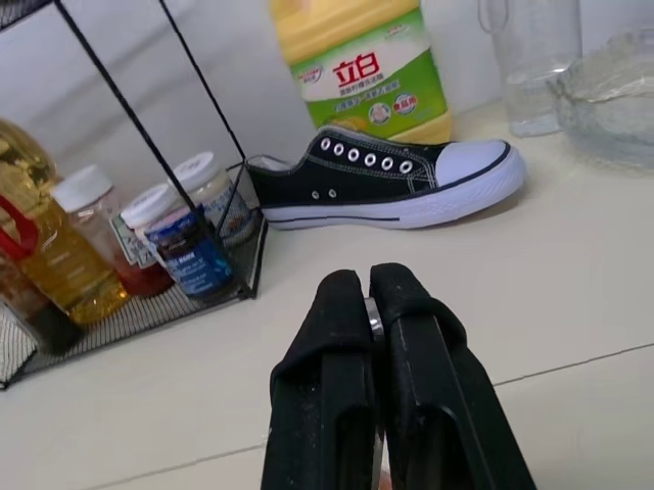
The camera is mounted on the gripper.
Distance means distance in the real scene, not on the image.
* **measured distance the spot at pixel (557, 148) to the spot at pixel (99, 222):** 17 inches.
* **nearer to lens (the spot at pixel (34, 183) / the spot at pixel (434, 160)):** The spot at pixel (434, 160).
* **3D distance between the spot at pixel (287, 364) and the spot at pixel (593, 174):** 13 inches.
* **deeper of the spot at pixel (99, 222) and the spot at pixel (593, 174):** The spot at pixel (99, 222).
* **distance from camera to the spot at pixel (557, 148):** 14 inches.
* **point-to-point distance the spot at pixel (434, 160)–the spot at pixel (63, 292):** 15 inches.
